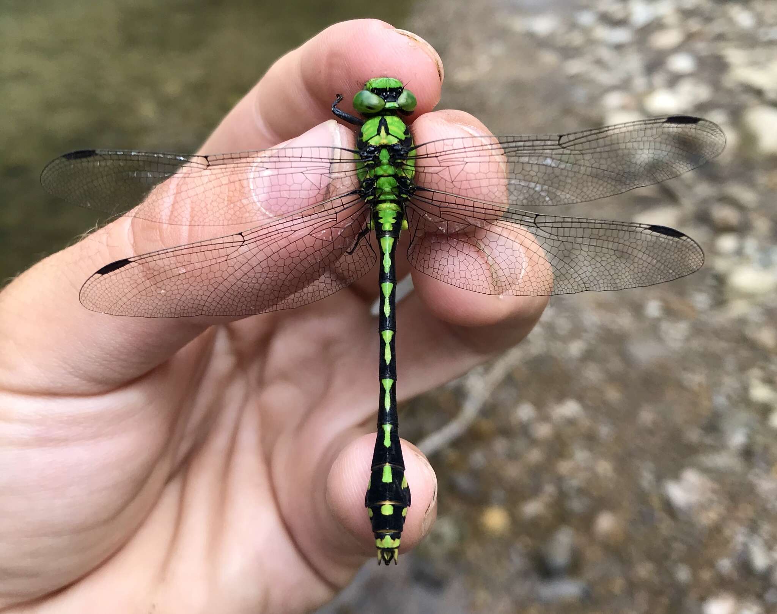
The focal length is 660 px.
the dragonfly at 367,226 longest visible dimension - 7.3 cm
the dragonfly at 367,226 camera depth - 7.5 cm
